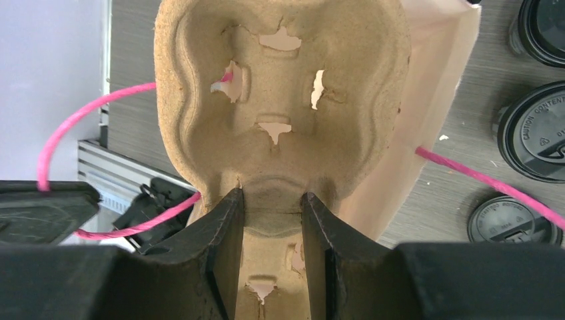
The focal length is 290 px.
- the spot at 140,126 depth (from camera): 0.555 m
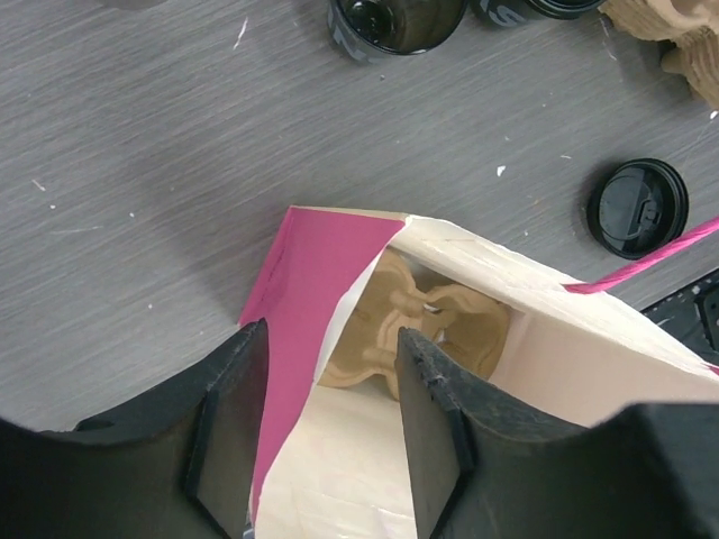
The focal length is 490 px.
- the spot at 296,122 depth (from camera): 0.383 m
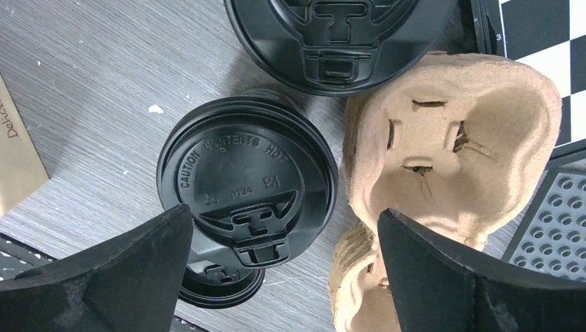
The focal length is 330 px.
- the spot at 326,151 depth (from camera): 0.155 m
